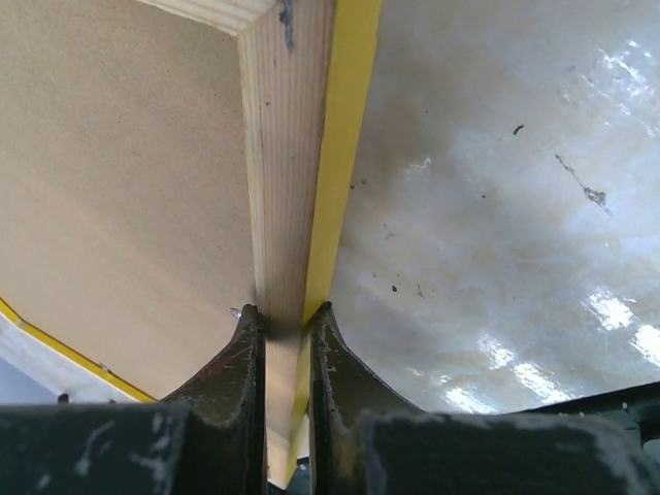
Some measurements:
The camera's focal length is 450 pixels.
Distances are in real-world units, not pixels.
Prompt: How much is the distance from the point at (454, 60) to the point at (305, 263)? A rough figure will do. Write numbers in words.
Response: seventy-two millimetres

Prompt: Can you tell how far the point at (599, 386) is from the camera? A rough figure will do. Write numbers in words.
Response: one hundred ninety-four millimetres

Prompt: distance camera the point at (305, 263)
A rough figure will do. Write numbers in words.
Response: one hundred twenty-three millimetres

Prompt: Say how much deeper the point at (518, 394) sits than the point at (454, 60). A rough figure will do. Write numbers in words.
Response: ninety-one millimetres

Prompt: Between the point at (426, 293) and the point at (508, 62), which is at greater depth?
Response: the point at (426, 293)

